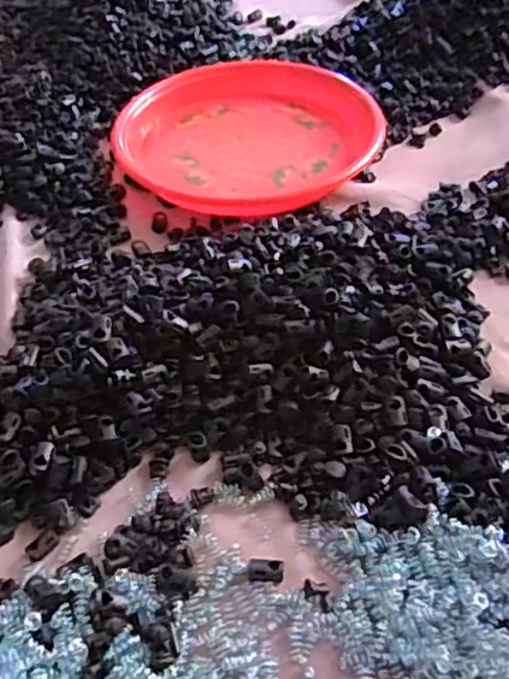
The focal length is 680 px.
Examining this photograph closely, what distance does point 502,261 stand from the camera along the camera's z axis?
562 mm

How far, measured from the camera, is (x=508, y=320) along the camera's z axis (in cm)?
52.3

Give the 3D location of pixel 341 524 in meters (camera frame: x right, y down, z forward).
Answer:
(0.051, 0.110, 0.406)

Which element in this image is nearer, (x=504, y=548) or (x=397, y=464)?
(x=504, y=548)

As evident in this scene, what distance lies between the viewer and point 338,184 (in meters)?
0.631

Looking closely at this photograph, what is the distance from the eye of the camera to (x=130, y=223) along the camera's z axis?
606 mm

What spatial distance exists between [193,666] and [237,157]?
1.532ft

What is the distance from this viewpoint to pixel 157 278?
1.638ft

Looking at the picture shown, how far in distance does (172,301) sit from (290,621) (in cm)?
22.1

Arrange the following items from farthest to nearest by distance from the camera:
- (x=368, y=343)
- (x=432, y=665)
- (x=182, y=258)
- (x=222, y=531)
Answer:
(x=182, y=258) > (x=368, y=343) > (x=222, y=531) > (x=432, y=665)

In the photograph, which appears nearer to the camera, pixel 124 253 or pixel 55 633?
pixel 55 633

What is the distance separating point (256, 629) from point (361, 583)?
63 mm

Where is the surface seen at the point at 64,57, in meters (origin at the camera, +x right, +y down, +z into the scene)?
(-0.220, -0.326, 0.769)

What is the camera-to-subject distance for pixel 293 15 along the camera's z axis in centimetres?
89.7

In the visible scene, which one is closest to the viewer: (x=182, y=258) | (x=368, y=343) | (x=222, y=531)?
(x=222, y=531)

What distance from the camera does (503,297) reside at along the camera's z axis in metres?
0.539

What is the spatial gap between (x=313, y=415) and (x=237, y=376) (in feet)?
0.191

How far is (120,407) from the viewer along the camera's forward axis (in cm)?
44.1

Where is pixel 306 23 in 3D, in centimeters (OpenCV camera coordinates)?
(6.6, -40.8, 87.3)

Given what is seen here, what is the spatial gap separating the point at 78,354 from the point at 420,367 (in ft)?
0.755

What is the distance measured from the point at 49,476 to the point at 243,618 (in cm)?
14.5

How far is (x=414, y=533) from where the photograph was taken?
1.281ft

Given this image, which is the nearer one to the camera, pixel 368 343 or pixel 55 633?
pixel 55 633
